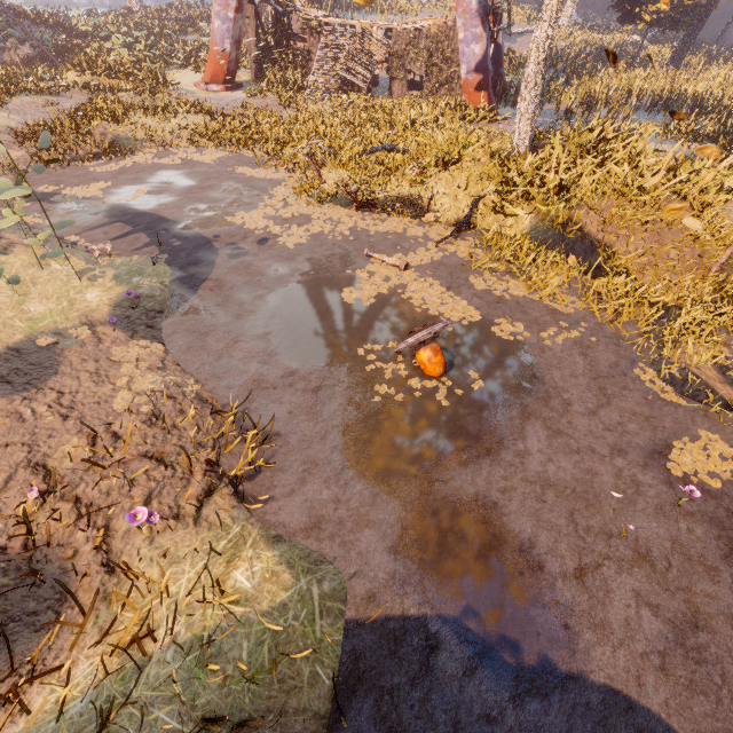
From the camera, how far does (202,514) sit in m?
4.06

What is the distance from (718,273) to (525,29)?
50364mm

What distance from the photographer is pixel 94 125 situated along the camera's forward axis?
13125 millimetres

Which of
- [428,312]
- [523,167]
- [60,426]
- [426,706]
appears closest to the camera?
[426,706]

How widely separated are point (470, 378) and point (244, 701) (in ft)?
15.7

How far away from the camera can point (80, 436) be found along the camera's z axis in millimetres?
4602

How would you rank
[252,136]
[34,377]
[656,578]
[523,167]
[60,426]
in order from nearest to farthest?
[656,578]
[60,426]
[34,377]
[523,167]
[252,136]

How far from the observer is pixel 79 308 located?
6527mm

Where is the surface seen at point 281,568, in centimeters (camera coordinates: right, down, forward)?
(-86, 204, 370)

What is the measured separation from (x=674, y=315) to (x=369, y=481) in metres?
7.33

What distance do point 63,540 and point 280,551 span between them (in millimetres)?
2250

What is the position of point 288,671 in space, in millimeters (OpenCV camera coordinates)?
(-661, 2570, 3086)

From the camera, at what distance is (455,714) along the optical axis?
312 cm

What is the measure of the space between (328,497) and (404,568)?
1166 millimetres

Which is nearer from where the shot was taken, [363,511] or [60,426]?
[363,511]

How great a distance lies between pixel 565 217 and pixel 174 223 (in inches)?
389

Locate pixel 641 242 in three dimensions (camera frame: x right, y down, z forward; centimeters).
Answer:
(647, -292, 861)

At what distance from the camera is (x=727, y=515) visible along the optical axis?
455cm

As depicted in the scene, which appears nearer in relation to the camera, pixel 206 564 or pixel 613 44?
pixel 206 564

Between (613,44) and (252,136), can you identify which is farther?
(613,44)

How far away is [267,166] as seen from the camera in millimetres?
13094

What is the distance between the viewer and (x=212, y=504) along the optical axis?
13.8 feet

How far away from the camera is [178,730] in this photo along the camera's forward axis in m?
2.60
